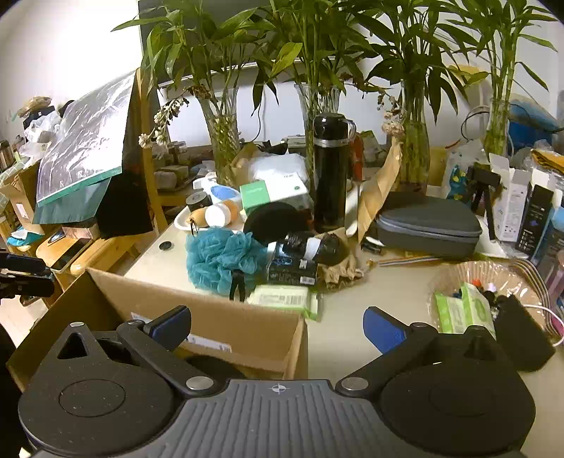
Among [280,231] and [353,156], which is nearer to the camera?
[280,231]

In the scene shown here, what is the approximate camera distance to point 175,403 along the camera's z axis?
0.152 feet

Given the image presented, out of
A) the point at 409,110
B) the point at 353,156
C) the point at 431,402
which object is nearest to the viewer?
the point at 431,402

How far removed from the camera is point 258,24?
1.309 ft

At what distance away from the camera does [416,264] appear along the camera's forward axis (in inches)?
17.82

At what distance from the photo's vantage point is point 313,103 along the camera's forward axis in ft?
1.689

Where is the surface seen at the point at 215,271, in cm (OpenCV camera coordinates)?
(-9.9, 4.2, 40.4)

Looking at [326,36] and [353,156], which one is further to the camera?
[353,156]

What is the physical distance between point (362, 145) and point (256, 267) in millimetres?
665

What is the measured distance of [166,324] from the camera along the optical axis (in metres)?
0.103

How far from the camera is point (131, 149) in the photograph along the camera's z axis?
2.199ft

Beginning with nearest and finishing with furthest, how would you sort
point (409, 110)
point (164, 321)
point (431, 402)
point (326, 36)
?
point (431, 402) < point (164, 321) < point (326, 36) < point (409, 110)

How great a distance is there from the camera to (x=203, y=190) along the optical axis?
0.738 metres

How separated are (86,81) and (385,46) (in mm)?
1724

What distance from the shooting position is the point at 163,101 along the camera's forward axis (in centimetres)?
118.3

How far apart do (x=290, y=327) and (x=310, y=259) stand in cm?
27.2

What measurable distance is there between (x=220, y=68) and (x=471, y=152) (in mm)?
662

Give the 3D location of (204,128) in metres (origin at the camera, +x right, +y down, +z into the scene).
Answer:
(-0.379, -0.592, 1.213)

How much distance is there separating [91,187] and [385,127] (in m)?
0.790

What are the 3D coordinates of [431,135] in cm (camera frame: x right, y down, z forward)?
(62.7, -44.7, 88.8)

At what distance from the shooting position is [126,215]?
0.723 metres

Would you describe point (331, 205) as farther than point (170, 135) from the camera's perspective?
No

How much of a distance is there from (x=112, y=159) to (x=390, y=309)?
782 millimetres
